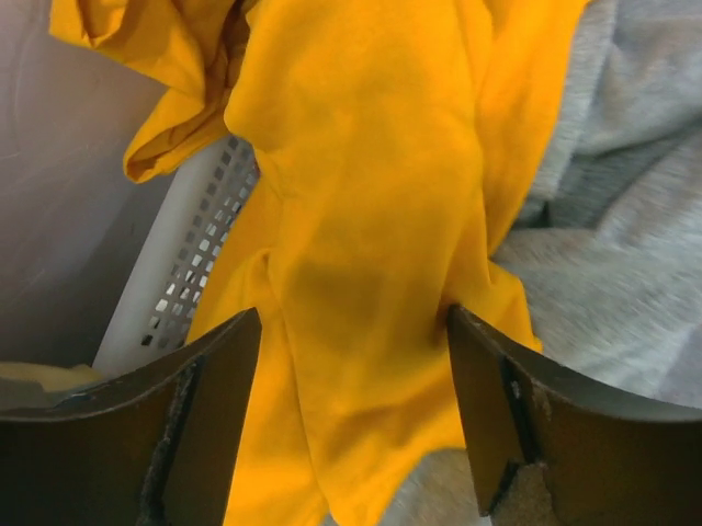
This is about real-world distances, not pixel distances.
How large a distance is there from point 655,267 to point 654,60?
68mm

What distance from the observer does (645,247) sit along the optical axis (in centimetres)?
13.2

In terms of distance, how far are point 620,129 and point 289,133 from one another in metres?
0.11

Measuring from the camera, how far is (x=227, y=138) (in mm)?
250

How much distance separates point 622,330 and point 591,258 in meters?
0.04

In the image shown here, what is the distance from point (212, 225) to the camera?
26.0 cm

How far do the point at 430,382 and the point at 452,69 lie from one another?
4.36 inches

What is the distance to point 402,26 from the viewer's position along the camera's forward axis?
0.12 meters

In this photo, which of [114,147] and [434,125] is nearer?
[434,125]

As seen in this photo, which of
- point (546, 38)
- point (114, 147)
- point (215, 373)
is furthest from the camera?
point (114, 147)

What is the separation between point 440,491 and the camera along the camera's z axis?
0.20 meters

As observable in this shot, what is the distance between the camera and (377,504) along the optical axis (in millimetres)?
194

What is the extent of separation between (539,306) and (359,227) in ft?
0.28

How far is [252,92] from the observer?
0.456ft

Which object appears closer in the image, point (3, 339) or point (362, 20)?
point (362, 20)

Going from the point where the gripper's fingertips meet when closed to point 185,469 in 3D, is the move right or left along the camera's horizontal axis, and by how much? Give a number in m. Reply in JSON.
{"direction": "left", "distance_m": 0.033}

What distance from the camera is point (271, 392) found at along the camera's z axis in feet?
0.59

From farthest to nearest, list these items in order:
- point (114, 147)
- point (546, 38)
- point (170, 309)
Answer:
point (170, 309), point (114, 147), point (546, 38)

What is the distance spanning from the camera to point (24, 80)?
0.534ft

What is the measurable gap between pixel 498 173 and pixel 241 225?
131mm

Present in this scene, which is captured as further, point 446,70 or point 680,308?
point 680,308

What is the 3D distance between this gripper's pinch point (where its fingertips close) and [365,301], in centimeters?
0.7

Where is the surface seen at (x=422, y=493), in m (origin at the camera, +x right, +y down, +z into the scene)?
(0.031, 0.107, 0.199)

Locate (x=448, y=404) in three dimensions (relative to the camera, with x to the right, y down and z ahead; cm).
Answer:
(3.7, 5.7, 17.3)

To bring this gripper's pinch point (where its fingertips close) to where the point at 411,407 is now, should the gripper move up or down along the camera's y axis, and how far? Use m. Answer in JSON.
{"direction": "down", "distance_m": 0.038}

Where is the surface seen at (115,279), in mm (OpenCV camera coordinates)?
(-156, 10, 276)

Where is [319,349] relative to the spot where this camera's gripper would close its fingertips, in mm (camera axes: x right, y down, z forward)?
(-13, 14, 16)
